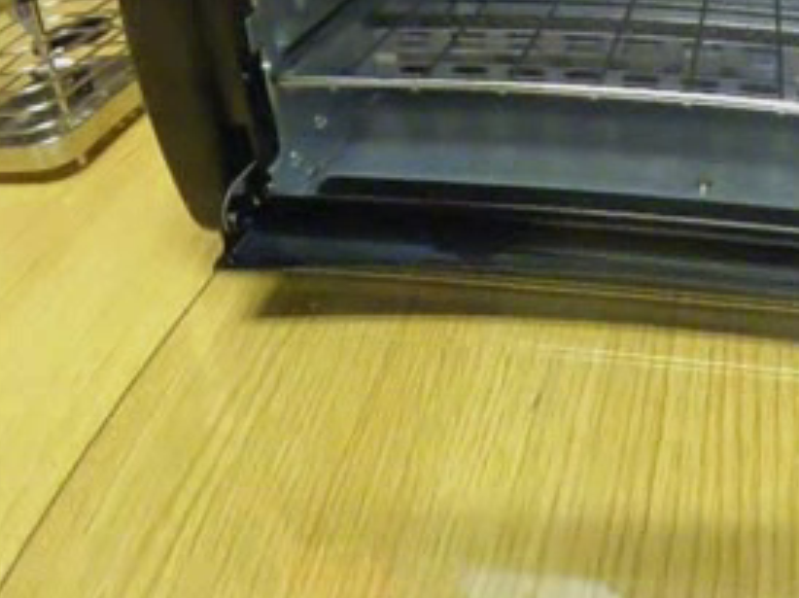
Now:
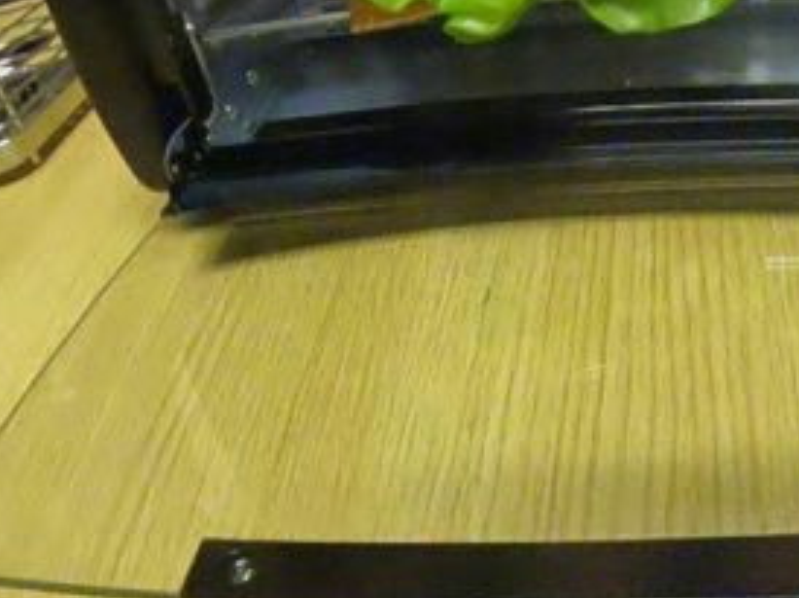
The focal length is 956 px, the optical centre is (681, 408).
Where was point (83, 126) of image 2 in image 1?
[135, 133]
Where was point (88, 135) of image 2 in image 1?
[140, 144]
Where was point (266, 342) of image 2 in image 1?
[306, 413]
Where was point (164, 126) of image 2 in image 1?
[227, 167]
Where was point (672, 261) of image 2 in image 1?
[727, 381]
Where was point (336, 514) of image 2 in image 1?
out of view
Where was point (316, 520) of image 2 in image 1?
out of view
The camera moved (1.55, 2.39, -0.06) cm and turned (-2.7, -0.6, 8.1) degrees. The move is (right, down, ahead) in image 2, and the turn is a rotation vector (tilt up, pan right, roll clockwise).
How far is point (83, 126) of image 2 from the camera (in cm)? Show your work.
Match in image 1: (135, 133)
Lens distortion: too large to triangulate
Depth ≈ 33.1 cm
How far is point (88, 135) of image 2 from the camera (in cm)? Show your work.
Match in image 1: (140, 144)
Lens distortion: too large to triangulate
Depth ≈ 32.4 cm
